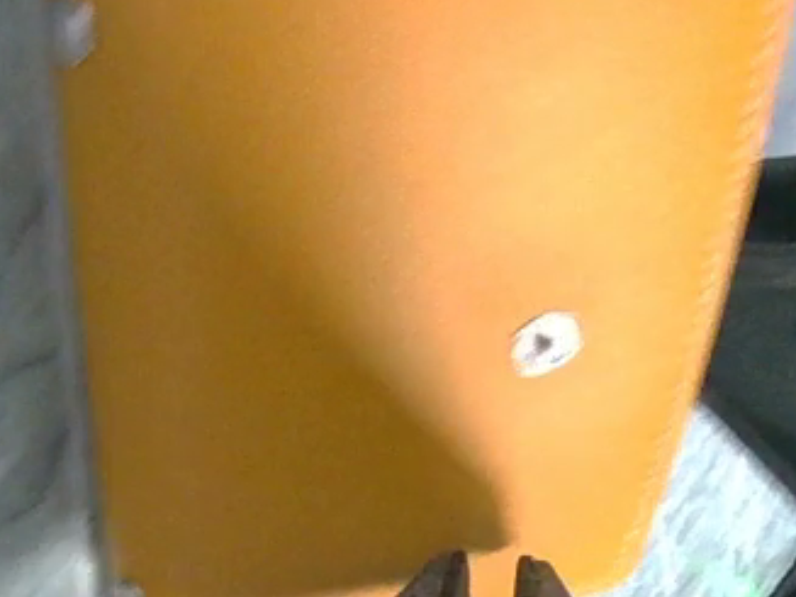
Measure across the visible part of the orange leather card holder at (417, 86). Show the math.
True size: about 8.4 cm
Opposite edges: (76, 275), (721, 299)
Apparent size = sqrt((721 - 76)^2 + (299 - 275)^2) = 645 px
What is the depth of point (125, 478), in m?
0.131
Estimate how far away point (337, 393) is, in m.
0.128
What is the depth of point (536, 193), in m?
0.124
